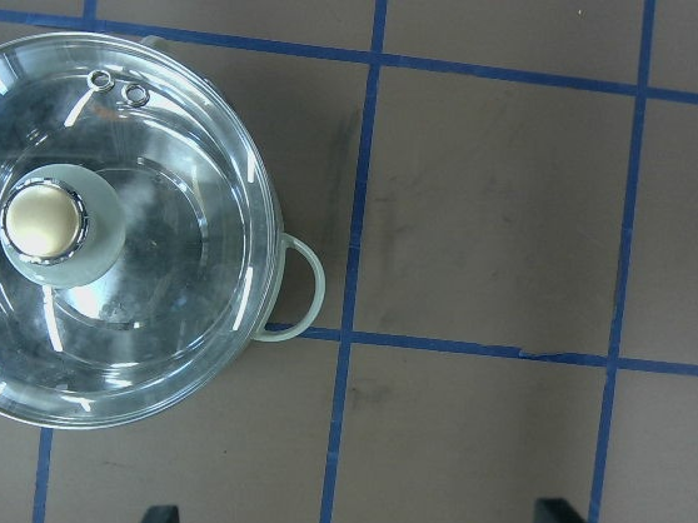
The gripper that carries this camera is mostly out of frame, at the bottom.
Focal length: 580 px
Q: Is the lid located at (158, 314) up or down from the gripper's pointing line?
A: up
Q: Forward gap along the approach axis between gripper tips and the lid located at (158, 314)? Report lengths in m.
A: 0.261 m
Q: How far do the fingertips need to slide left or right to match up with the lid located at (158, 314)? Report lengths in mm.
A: left by 122 mm
